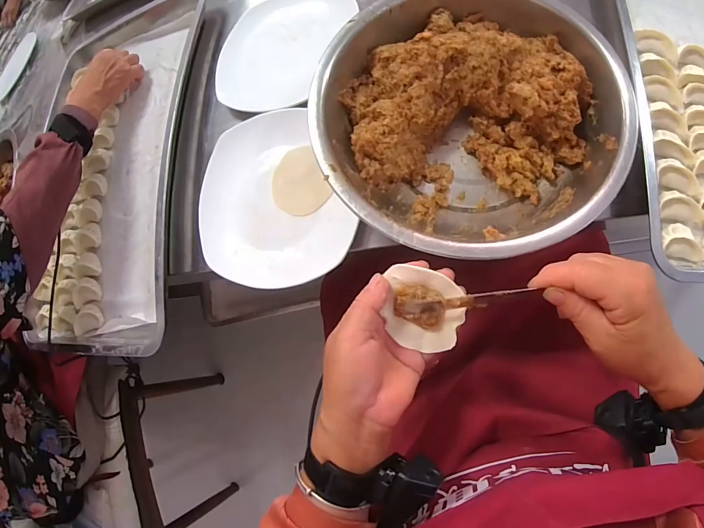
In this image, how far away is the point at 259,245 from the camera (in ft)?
1.271

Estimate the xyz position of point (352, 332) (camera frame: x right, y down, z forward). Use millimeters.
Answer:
(-1, 45, 263)

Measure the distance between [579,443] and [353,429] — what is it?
9.80 inches

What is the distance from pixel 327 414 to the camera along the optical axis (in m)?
0.260

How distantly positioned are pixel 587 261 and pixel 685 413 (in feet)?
0.455

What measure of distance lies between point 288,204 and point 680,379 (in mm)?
368

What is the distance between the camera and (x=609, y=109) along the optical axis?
0.282m

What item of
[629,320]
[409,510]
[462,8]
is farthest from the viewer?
[462,8]

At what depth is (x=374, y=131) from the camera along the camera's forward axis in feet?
1.087

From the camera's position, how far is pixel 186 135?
0.480 m

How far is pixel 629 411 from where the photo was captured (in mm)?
230

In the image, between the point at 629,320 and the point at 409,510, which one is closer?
the point at 629,320

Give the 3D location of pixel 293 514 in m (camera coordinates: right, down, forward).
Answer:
(-0.059, 0.190, 0.266)

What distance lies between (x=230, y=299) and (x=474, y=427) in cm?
68.4

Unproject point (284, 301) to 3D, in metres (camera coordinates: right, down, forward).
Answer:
(-0.156, 0.083, 0.901)

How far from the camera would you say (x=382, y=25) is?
13.29 inches

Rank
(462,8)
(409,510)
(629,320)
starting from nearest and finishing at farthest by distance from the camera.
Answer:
(629,320)
(409,510)
(462,8)

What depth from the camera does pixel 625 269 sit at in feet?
0.645

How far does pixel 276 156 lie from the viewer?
0.402 meters

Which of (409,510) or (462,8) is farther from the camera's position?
(462,8)

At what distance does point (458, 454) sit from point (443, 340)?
13.8 cm

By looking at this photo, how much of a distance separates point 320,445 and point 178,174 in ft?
1.191
